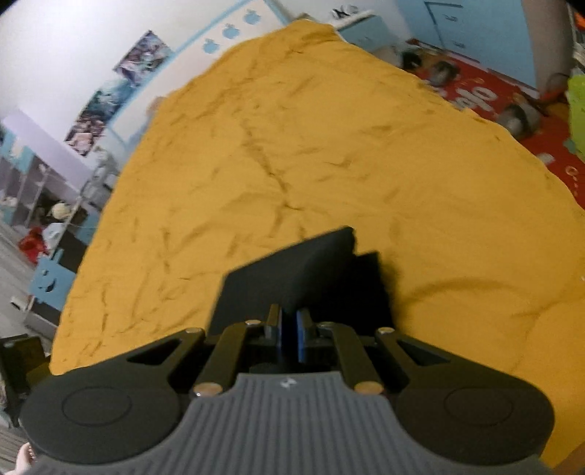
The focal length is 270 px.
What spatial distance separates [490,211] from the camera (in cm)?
22.1

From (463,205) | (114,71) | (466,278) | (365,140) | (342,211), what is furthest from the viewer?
(114,71)

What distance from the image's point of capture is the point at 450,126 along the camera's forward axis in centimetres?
31.7

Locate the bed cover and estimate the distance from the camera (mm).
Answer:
(329,146), 454 mm

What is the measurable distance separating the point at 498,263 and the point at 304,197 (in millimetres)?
299

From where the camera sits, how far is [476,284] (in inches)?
7.52

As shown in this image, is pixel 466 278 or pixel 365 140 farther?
pixel 365 140

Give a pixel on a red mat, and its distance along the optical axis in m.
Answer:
(486, 99), 0.933 m

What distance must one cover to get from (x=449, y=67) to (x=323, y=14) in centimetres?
91.5

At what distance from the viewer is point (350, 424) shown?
4.5cm

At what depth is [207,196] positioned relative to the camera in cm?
64.1

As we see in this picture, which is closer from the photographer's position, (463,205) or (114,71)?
(463,205)

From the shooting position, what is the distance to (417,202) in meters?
0.287

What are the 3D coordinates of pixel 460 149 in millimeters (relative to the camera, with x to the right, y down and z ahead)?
(220, -121, 287)

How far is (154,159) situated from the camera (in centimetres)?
125.8

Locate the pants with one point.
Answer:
(293,270)

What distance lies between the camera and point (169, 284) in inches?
21.36

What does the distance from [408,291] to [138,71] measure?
7.169ft

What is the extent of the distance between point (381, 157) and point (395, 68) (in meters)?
0.470

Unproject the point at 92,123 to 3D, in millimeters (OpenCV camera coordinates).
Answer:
(-1645, -998, 1654)
